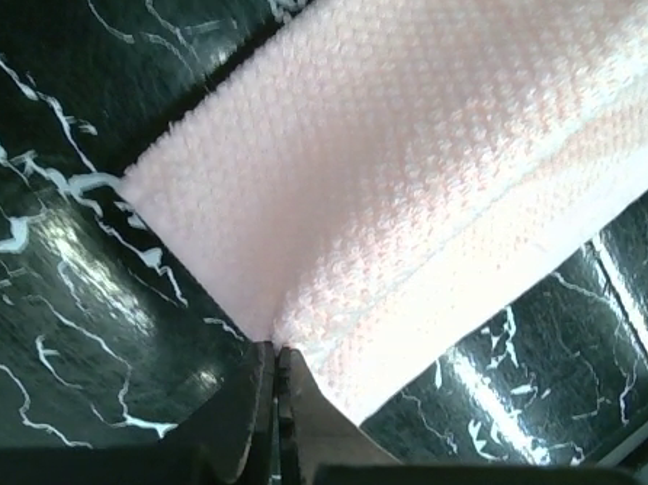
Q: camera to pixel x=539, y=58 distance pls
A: 217 millimetres.
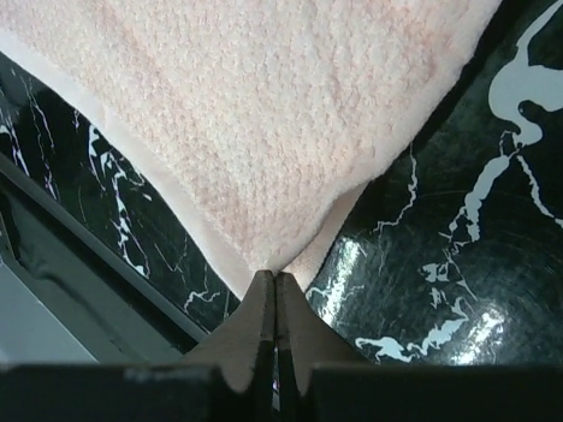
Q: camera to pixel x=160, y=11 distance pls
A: 163 millimetres.
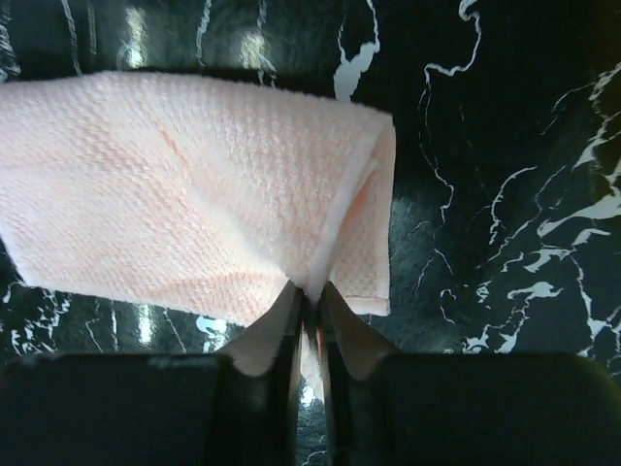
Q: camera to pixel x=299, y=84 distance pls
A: 168 millimetres.
